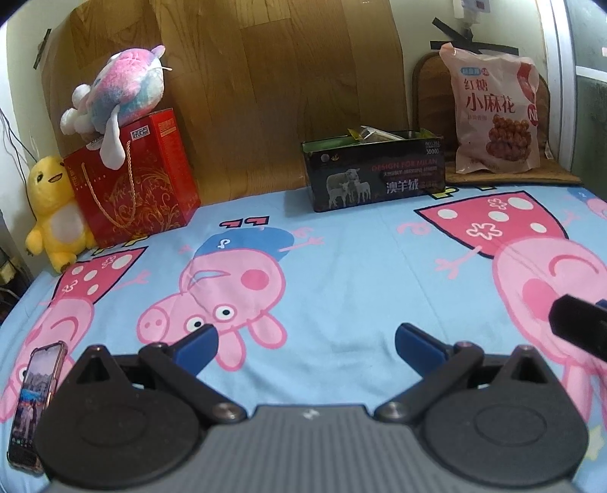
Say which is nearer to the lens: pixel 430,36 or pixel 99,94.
pixel 99,94

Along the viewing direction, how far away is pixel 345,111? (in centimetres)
45.1 centimeters

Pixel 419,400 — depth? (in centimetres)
6.2 centimeters

